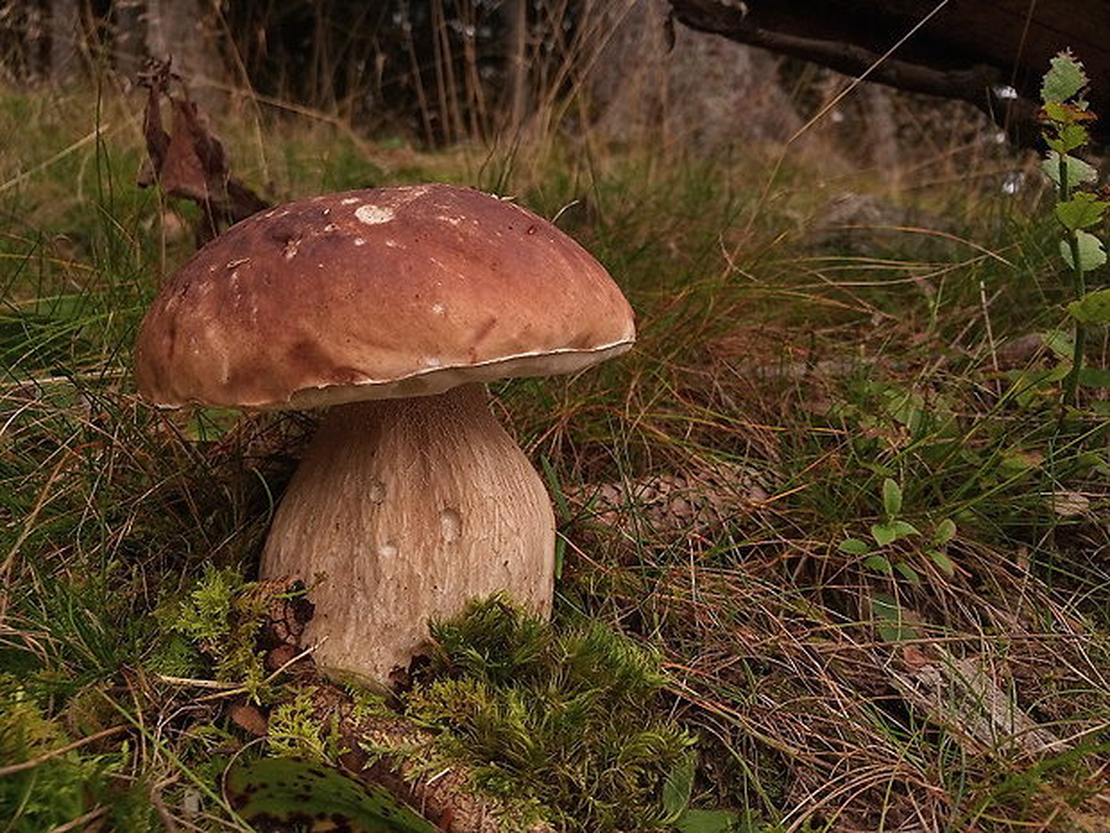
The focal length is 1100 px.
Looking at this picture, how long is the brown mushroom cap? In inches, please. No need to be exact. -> Maybe 5 inches.
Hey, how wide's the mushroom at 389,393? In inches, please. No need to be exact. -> Looks like 6 inches.
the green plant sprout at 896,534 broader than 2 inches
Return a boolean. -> False
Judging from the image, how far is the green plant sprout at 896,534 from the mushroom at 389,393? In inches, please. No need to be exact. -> Somewhere around 8 inches.
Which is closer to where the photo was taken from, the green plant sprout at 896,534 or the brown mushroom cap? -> The brown mushroom cap.
